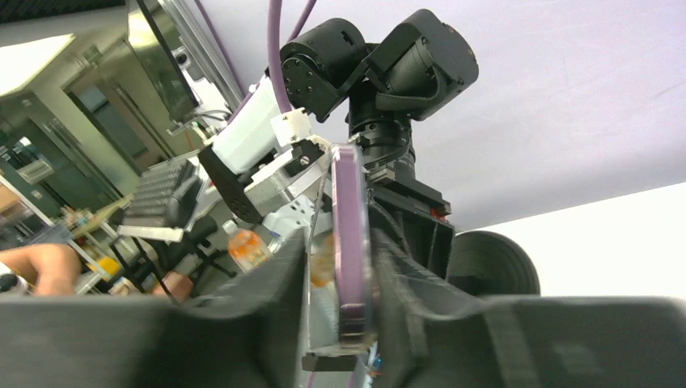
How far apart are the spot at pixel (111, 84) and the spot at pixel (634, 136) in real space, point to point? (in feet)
18.1 ft
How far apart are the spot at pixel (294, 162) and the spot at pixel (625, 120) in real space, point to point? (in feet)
2.1 ft
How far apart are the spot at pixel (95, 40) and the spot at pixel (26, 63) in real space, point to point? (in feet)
2.9 ft
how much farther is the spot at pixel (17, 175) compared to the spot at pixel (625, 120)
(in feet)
12.0 ft
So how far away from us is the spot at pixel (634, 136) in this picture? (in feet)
2.0 ft
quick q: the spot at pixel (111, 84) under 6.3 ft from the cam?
nope
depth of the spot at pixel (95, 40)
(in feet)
14.6 ft
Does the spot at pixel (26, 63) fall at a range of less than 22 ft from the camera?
yep
